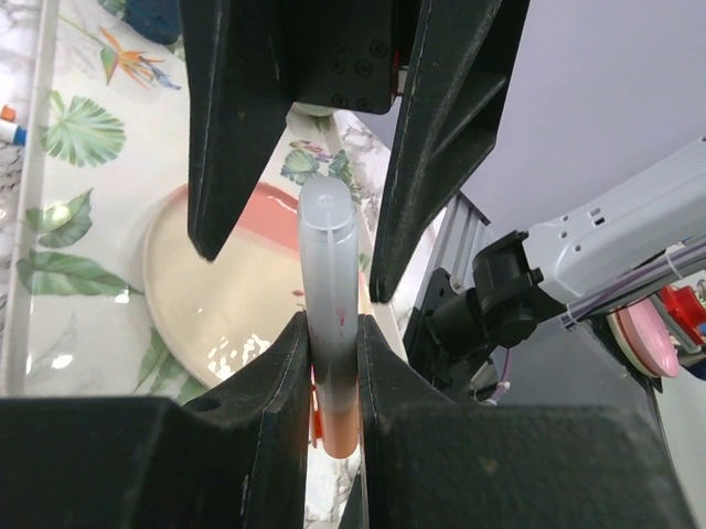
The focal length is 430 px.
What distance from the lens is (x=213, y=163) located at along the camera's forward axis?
0.119 metres

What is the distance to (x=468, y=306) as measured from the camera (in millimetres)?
442

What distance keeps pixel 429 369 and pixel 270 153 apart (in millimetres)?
339

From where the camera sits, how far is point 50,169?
0.977 ft

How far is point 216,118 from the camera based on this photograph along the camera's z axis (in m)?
0.116

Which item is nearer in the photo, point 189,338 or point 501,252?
point 189,338

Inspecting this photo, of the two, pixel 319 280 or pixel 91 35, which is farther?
pixel 91 35

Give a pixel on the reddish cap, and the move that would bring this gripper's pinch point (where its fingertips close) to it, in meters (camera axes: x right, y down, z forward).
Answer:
[340,424], offset (0.001, 0.035, 0.001)

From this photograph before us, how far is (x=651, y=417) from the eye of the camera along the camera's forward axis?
0.778m

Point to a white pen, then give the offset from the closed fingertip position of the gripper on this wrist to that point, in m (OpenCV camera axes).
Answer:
[327, 259], offset (0.000, -0.021, -0.051)

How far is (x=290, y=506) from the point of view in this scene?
0.297 feet

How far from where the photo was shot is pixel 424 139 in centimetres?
10.5

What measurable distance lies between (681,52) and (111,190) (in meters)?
0.621

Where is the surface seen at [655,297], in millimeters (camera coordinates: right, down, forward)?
(835, 76, 1190)

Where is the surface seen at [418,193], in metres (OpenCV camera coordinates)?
(0.016, -0.020, 0.112)

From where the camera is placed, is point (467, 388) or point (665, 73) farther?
point (665, 73)

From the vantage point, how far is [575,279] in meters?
0.363

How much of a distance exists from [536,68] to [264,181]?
0.410 metres

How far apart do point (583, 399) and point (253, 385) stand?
68.5 cm
